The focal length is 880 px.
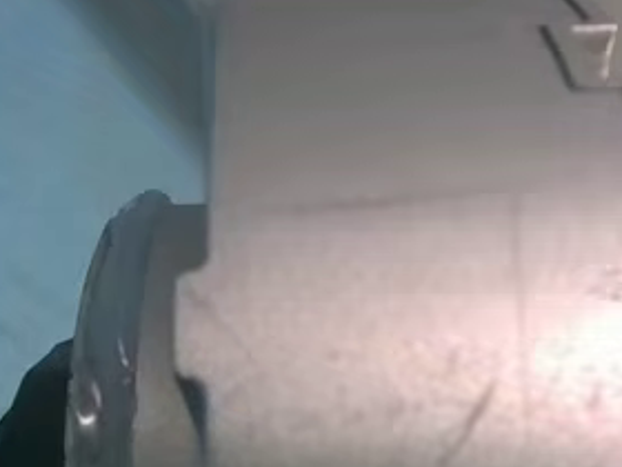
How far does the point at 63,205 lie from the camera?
251mm

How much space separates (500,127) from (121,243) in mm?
31

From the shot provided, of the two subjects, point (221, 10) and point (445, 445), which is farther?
point (221, 10)

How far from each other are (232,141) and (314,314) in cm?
1.5

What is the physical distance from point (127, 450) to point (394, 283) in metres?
0.022

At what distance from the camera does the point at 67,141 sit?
279 millimetres

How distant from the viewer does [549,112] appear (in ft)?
0.227

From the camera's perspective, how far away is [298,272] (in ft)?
0.197

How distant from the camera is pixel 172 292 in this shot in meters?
0.064

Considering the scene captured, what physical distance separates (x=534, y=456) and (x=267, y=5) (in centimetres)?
4.4

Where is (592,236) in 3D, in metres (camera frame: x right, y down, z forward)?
(0.020, 0.000, 0.063)

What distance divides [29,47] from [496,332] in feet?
0.864

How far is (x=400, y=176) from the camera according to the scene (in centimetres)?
6.4

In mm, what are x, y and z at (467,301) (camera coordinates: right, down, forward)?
(11, 5, 60)

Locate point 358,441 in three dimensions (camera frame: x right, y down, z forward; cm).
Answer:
(0.3, 1.3, 5.6)

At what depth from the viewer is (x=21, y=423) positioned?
7.8 centimetres

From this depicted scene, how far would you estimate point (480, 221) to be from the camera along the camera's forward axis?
0.063 meters

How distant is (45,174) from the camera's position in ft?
0.824

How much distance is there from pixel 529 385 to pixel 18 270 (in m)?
0.176

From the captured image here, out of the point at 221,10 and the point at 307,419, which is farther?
the point at 221,10
